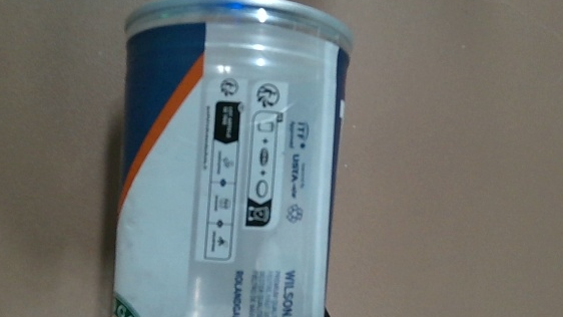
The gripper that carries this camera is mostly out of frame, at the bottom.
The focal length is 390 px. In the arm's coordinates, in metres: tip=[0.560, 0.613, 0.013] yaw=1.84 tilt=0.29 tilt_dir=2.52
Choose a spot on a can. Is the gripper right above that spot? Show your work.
Can: pixel (235, 76)
Going straight down, the gripper lands at: (225, 305)
Offset right in the picture ~ -0.009 m, after correcting for the viewing angle (in raw pixels, the point is right of the landing spot)
Offset up in the picture ~ 0.076 m
Picture right, in the arm's axes = (cos(yaw), sin(yaw)) = (cos(1.84), sin(1.84)) = (-0.266, 0.964)
Picture up, in the arm's axes = (-sin(yaw), cos(yaw)) = (-0.964, -0.266)
Move = offset right * picture right + offset up * picture up = -0.009 * (-0.266, 0.964) + 0.076 * (-0.964, -0.266) = (-0.071, -0.029) m
Target = tip + move = (0.560, 0.613) + (-0.071, -0.029) = (0.489, 0.584) m
Length of the move = sqrt((-0.071)**2 + (-0.029)**2) = 0.077 m
Lined up (within 0.02 m)? 0.077 >= 0.02, so no
